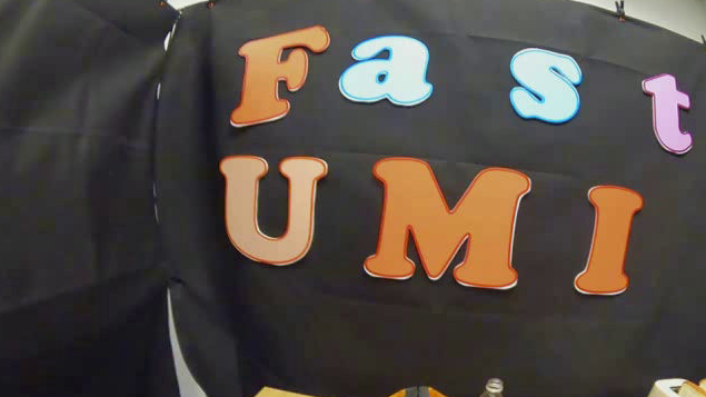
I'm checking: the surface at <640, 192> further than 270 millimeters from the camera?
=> yes
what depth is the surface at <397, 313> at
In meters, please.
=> 0.788 meters
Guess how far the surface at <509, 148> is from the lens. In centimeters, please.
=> 74.3 centimeters
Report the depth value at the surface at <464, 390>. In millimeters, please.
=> 735 millimeters
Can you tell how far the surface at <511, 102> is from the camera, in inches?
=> 29.4 inches
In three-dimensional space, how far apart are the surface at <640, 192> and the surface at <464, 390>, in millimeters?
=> 733 millimeters
